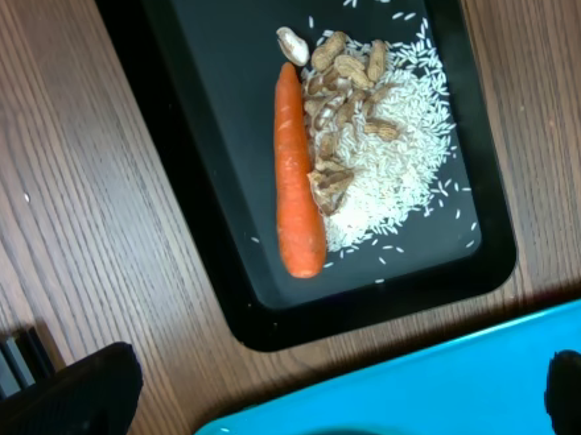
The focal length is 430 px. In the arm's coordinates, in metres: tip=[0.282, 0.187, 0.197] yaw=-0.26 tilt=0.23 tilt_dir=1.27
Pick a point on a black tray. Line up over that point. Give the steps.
Black tray: pixel (192, 25)
Going straight down, the gripper lands at: (341, 206)
Offset right in the picture ≈ -0.094 m
Offset up in the picture ≈ 0.109 m
Picture right, in the arm's axes = (cos(yaw), sin(yaw)) = (cos(-0.26), sin(-0.26)) = (0.966, -0.257)
Picture up, in the arm's axes = (-sin(yaw), cos(yaw)) = (0.257, 0.966)
Move = offset right * picture right + offset up * picture up = -0.094 * (0.966, -0.257) + 0.109 * (0.257, 0.966) = (-0.063, 0.129) m
Target = tip + move = (0.282, 0.187) + (-0.063, 0.129) = (0.219, 0.316) m
Distance to move = sqrt((-0.063)^2 + 0.129^2) = 0.144 m
Lined up before the move (within 0.02 m)? 0.144 >= 0.02, so no
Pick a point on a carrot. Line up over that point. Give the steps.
Carrot: pixel (300, 228)
Going straight down, the gripper lands at: (341, 206)
Offset right in the picture ≈ -0.025 m
Offset up in the picture ≈ -0.014 m
Picture right, in the arm's axes = (cos(yaw), sin(yaw)) = (cos(-0.26), sin(-0.26)) = (0.966, -0.257)
Picture up, in the arm's axes = (-sin(yaw), cos(yaw)) = (0.257, 0.966)
Move = offset right * picture right + offset up * picture up = -0.025 * (0.966, -0.257) + (-0.014) * (0.257, 0.966) = (-0.028, -0.007) m
Target = tip + move = (0.282, 0.187) + (-0.028, -0.007) = (0.254, 0.180) m
Distance to move = sqrt((-0.028)^2 + (-0.007)^2) = 0.029 m
Lined up before the move (within 0.02 m)? 0.029 >= 0.02, so no
